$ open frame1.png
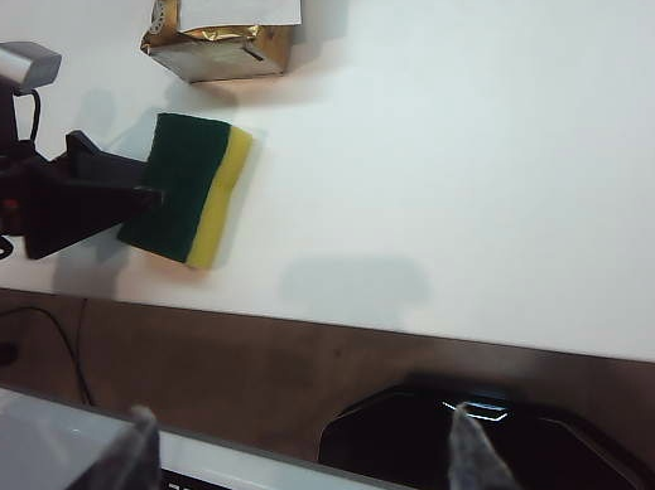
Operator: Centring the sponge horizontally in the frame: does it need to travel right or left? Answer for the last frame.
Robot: right
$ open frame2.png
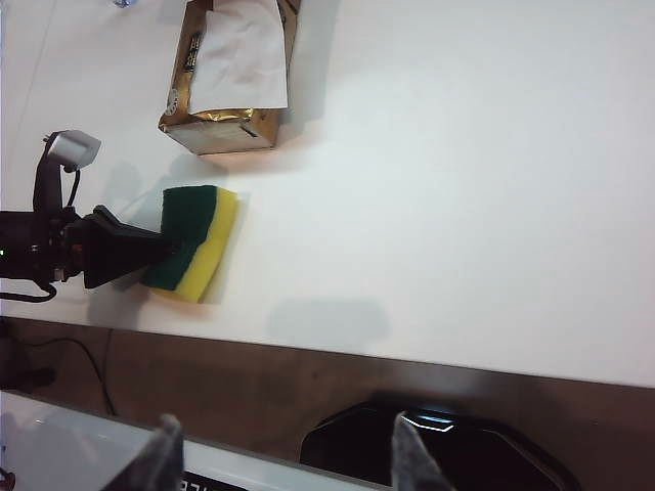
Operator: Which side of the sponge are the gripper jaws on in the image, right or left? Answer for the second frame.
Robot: right
